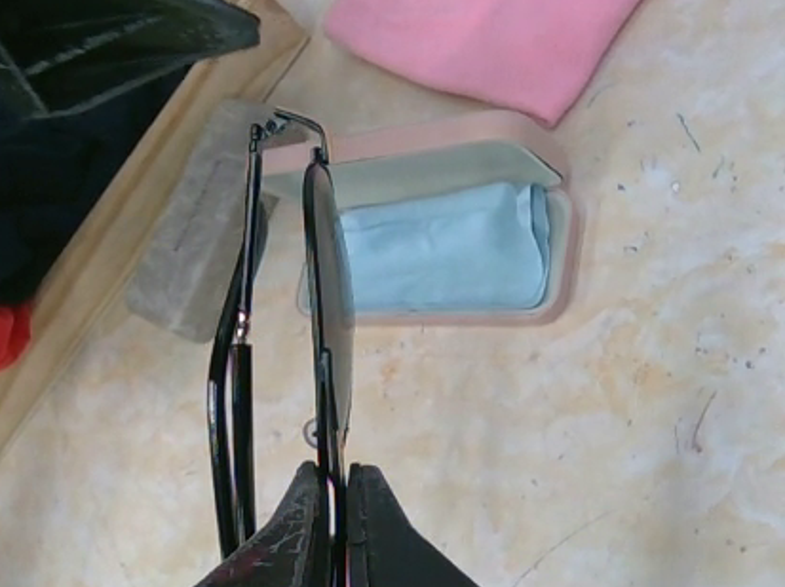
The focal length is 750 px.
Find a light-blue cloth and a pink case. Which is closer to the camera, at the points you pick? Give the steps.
Light-blue cloth: at (462, 249), depth ≈ 39.8 cm
Pink case: at (453, 154), depth ≈ 33.5 cm
Depths: 33.5 < 39.8
Closer to the camera: pink case
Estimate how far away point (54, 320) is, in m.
0.546
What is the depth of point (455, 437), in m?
0.376
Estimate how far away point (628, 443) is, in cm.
32.8
